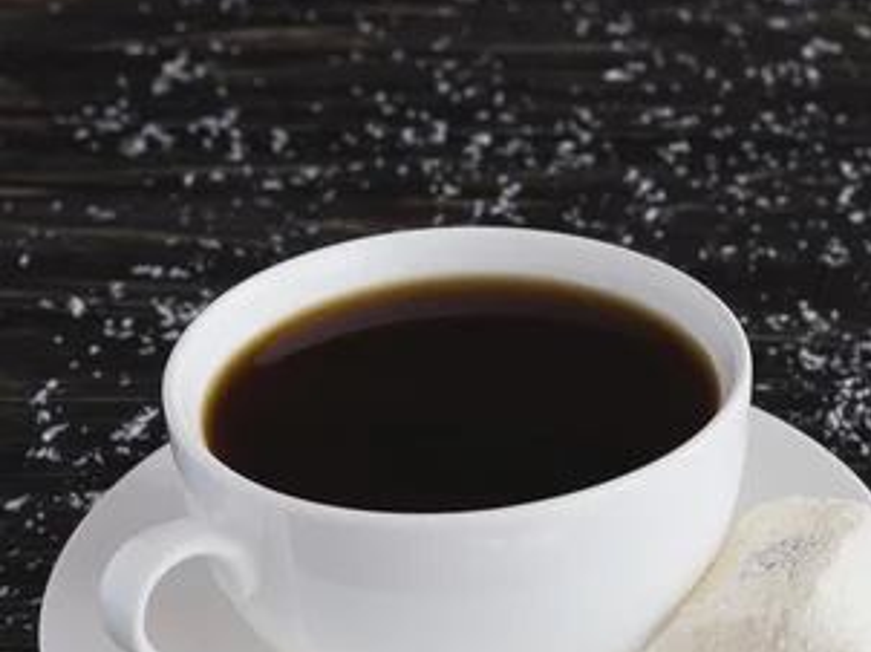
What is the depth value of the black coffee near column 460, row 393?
58.9 cm
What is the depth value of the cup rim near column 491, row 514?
53.8 cm
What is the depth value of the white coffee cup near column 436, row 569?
54.1 cm
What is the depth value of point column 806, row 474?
62.7 cm
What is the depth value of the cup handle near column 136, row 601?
54.1 cm
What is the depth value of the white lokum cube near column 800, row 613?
56.7 cm
